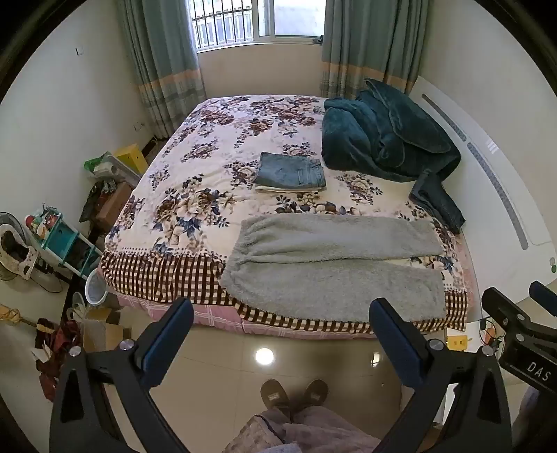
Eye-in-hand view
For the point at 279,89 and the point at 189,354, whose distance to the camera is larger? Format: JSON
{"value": "point at 279,89"}
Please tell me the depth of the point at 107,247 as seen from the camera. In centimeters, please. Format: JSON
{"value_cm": 78.2}
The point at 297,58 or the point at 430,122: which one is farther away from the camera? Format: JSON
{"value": "point at 297,58"}
